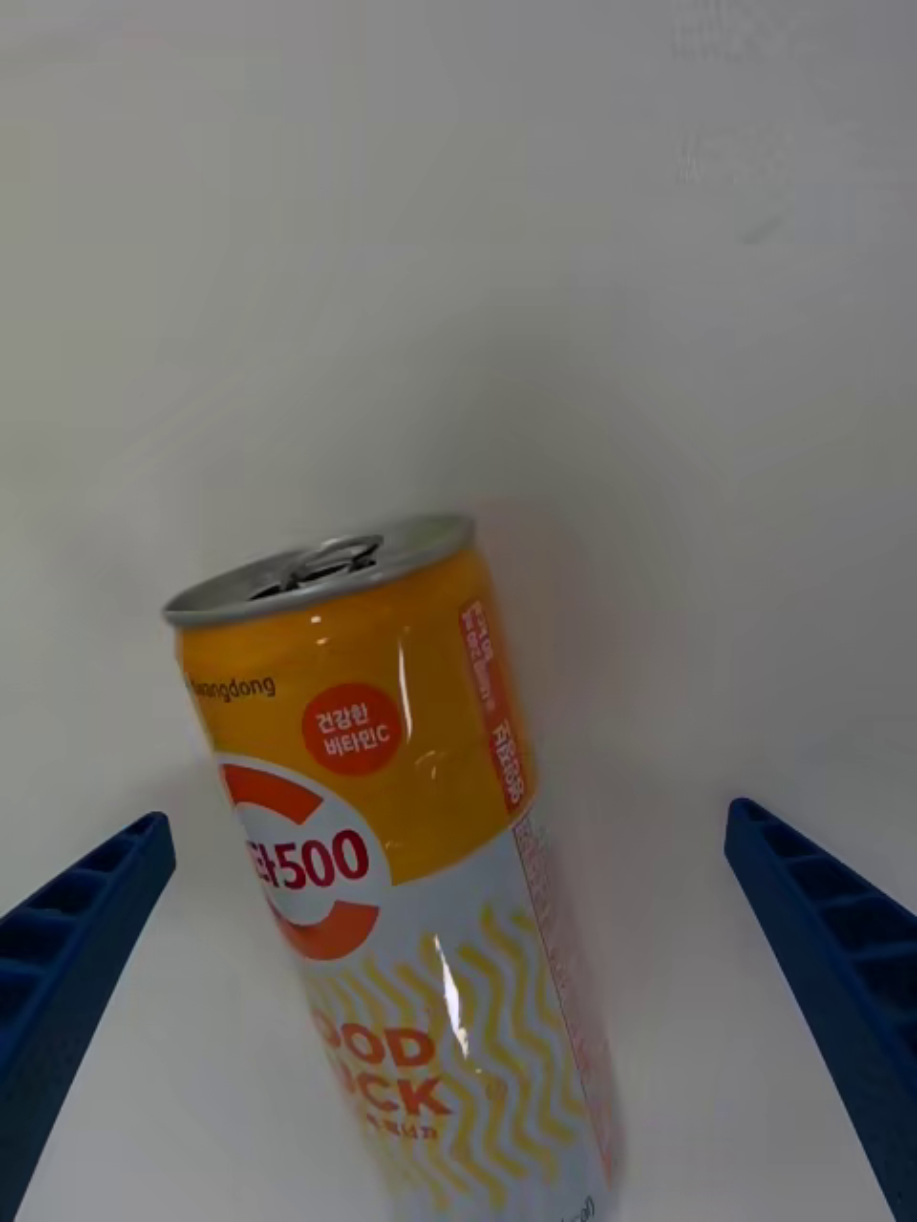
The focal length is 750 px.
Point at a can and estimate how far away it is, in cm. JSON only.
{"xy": [411, 879], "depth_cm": 11.0}
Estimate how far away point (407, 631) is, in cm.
10.3
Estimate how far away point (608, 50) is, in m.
0.12
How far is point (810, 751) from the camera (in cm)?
13.8
